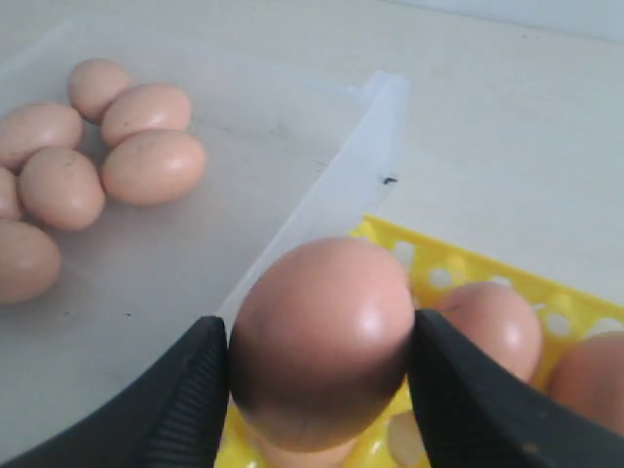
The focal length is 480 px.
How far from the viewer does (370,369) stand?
0.102m

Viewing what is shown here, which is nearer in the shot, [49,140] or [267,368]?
[267,368]

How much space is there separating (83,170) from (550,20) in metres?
0.348

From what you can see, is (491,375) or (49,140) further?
(49,140)

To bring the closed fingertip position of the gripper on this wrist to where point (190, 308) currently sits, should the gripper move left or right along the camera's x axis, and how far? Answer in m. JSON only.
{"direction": "left", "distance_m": 0.065}

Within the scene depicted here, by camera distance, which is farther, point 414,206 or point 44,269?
point 414,206

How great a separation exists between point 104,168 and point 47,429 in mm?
132

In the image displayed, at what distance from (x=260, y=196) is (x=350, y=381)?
0.667 feet

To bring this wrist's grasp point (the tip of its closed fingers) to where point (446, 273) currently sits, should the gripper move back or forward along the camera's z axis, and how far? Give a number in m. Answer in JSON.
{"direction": "forward", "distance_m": 0.095}

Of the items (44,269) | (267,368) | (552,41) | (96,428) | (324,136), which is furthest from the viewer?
(552,41)

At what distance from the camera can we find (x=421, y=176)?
0.983ft

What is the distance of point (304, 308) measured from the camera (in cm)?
10.2

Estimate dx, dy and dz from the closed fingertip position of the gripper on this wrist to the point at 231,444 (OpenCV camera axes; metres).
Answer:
(-0.030, 0.048, 0.053)

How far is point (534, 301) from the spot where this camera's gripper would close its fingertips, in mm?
123

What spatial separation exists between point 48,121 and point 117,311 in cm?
12.5

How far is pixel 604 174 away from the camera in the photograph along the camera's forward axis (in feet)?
0.951

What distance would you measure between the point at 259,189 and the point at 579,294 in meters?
0.180

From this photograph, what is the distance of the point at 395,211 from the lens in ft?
0.936

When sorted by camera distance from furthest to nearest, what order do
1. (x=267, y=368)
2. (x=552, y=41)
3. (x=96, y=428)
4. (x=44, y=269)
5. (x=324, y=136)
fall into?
(x=552, y=41), (x=324, y=136), (x=44, y=269), (x=267, y=368), (x=96, y=428)

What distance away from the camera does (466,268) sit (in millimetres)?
216

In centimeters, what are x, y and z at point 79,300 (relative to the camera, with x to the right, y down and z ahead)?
(-12.4, 4.6, 26.0)

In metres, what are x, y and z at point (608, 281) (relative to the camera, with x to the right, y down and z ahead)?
(0.153, 0.034, 0.249)

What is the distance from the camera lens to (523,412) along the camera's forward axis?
73 mm

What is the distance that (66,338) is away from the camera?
248mm

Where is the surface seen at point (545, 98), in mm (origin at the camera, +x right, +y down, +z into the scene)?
(161, -79, 332)

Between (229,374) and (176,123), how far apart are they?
0.214 meters

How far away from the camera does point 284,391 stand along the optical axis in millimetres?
102
